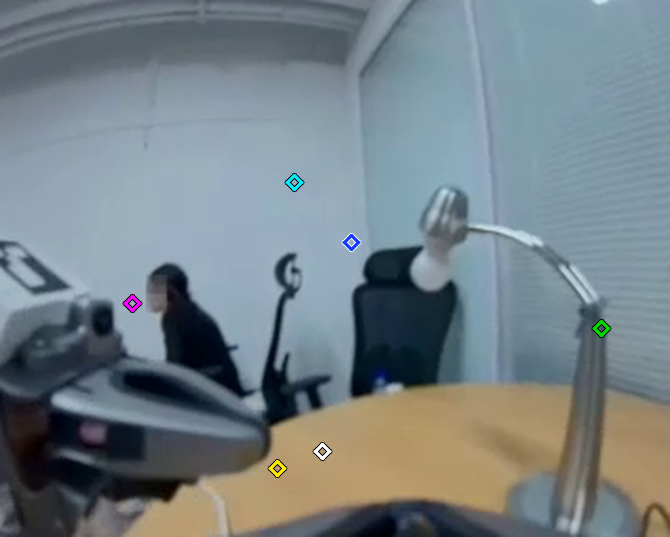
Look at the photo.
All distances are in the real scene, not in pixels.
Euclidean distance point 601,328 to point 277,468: 1.6 feet.
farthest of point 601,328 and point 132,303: Point 132,303.
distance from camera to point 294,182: 7.0 feet.
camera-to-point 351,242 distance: 7.1 feet.
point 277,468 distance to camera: 1.5 feet.
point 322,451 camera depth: 1.6 feet.
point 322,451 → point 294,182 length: 6.2 feet.
